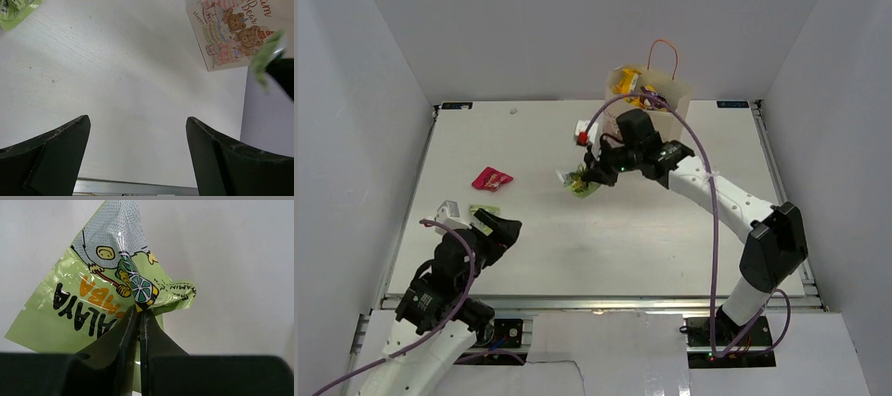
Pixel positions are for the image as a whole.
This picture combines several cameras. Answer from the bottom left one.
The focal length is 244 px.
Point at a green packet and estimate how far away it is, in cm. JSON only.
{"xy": [100, 303], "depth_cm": 13.7}
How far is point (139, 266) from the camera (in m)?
0.140
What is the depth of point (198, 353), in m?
0.354
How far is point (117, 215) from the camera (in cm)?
13.2
